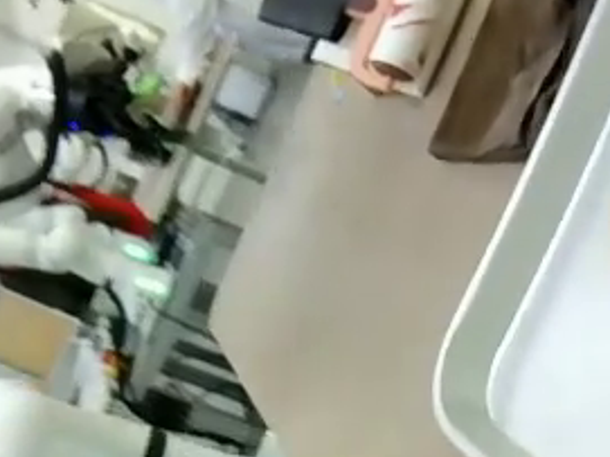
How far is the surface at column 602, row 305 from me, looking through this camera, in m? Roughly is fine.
0.37m
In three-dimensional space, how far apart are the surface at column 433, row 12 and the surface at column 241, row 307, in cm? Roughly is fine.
47cm
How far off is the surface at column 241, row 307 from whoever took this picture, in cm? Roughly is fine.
101cm
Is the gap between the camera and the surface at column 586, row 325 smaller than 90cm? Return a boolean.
true
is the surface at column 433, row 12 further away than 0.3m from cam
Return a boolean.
true
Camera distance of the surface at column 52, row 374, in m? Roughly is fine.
3.46m
